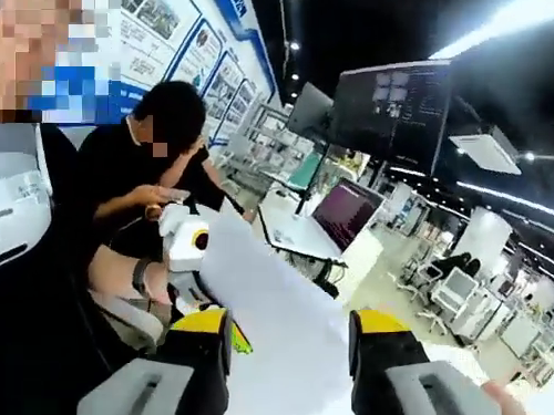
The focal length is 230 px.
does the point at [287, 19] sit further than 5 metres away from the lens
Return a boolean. false
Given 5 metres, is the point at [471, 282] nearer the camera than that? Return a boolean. true
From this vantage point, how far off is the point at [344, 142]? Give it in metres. 0.91 metres
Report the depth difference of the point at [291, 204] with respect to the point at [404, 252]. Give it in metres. -2.82 metres
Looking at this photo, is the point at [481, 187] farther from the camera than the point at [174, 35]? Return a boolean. true
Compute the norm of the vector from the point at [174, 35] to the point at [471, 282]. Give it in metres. 3.96 metres
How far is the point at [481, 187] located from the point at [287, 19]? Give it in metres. 4.96 metres
